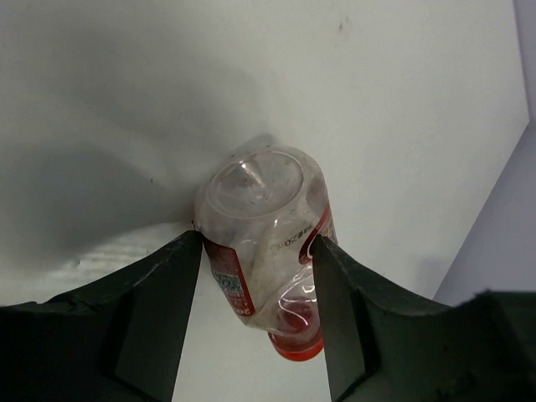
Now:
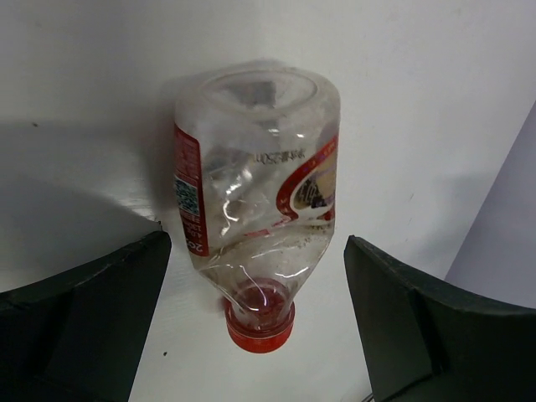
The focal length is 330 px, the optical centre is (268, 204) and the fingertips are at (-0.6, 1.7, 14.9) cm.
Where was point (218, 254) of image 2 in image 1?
[262, 308]
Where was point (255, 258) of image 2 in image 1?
[287, 292]
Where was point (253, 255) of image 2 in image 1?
[285, 291]
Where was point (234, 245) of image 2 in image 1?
[271, 295]
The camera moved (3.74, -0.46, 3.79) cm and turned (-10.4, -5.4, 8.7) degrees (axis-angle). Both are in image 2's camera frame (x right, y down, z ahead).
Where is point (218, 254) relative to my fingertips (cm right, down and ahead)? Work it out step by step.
In image 1: (262, 308)
Lens distortion: small
With the camera's turn undone = (262, 308) rotated by (10.4, 5.4, -8.7) degrees = (304, 243)
Parallax in x = 304 - 218 = 86 px
Pixels from centre = 304 - 268 = 36 px
Depth = (focal length × move right - pixels from centre × move ahead) / parallax = (330 × 3.74 - 36 × 3.79) / 86 = (1234.2 - 136.44) / 86 = 1097.76 / 86 = 12.8 cm
Right of the camera = (x - centre x) × depth / focal length = (218 - 268) × 12.8 / 330 = -1.9 cm
Down from the camera = (y - centre y) × depth / focal length = (254 - 204) × 12.8 / 330 = 1.9 cm
From the fingertips = (right, down, depth) - fingertips = (-1.9, 1.9, 12.8) - (-0.6, 1.7, 14.9) = (-1.3, 0.2, -2.1) cm
Between the fingers? maybe
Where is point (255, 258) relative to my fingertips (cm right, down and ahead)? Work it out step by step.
In image 1: (287, 292)
Lens distortion: small
With the camera's turn undone = (287, 292) rotated by (10.4, 5.4, -8.7) degrees = (326, 225)
Parallax in x = 326 - 255 = 71 px
Pixels from centre = 326 - 268 = 58 px
Depth = (focal length × move right - pixels from centre × move ahead) / parallax = (330 × 3.74 - 58 × 3.79) / 71 = (1234.2 - 219.82) / 71 = 1014.38 / 71 = 14.3 cm
Right of the camera = (x - centre x) × depth / focal length = (255 - 268) × 14.3 / 330 = -0.6 cm
Down from the camera = (y - centre y) × depth / focal length = (258 - 204) × 14.3 / 330 = 2.3 cm
From the fingertips = (right, down, depth) - fingertips = (-0.6, 2.3, 14.3) - (-0.6, 1.7, 14.9) = (0.0, 0.6, -0.6) cm
Between the fingers? yes
